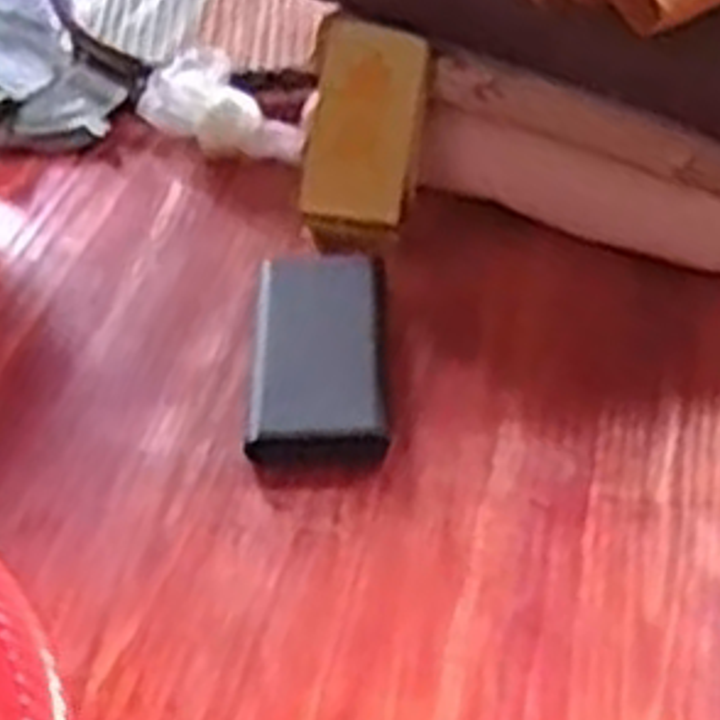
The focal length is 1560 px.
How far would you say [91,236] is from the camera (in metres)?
0.860

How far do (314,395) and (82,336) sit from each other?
0.136 meters

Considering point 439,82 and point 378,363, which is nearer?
point 378,363

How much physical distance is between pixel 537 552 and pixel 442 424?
0.308ft

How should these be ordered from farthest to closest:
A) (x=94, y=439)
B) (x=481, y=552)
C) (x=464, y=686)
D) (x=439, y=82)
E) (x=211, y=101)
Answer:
(x=211, y=101) > (x=439, y=82) > (x=94, y=439) > (x=481, y=552) > (x=464, y=686)

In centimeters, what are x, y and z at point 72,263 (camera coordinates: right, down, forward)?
(-15.1, -5.0, 83.9)

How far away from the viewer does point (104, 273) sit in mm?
826

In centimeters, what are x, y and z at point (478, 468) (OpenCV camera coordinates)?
(5.2, 4.8, 68.7)

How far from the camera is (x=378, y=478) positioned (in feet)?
2.247

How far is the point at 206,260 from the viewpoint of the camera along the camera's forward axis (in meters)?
0.839

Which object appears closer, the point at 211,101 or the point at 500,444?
the point at 500,444

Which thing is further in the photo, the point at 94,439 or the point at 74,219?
the point at 74,219

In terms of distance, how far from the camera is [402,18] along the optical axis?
82.6 cm

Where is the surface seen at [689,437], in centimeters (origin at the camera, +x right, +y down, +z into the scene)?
(14.9, 3.5, 70.2)

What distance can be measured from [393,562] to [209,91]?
37.7 cm

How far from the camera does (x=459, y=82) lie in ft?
2.718

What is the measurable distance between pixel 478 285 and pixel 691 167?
0.124 m

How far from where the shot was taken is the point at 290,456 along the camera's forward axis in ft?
2.279

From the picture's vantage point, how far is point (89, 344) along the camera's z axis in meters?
0.777

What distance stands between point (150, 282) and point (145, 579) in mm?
222

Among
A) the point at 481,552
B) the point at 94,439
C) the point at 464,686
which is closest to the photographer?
the point at 464,686

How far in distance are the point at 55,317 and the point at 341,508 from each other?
8.29 inches

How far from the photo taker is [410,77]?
0.832 m
